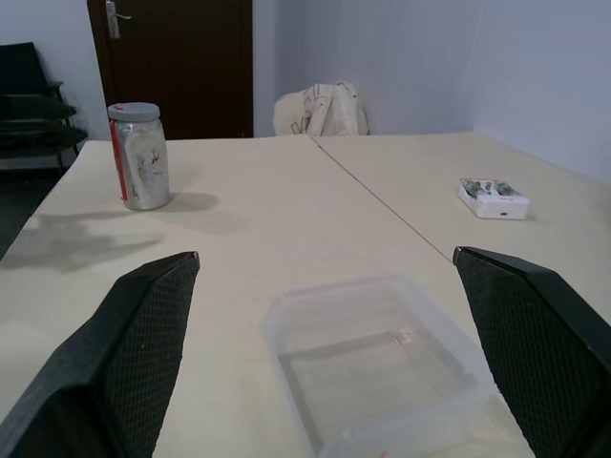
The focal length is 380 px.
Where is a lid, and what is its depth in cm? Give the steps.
Position in the image: (135, 112)
Opposite edges: (108, 112), (159, 112)
Apparent size = 159 − 108 = 51 px
Actual size ≈ 4.6 cm
Distance = focal length × actual size ÷ apparent size = 380 × 4.6 ÷ 51 = 34.3 cm
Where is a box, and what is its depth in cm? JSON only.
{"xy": [383, 379], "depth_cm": 23.4}
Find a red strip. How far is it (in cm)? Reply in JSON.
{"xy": [113, 129], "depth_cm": 36.4}
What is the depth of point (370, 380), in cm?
23.3
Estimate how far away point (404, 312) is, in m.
0.288
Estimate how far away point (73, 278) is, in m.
0.311
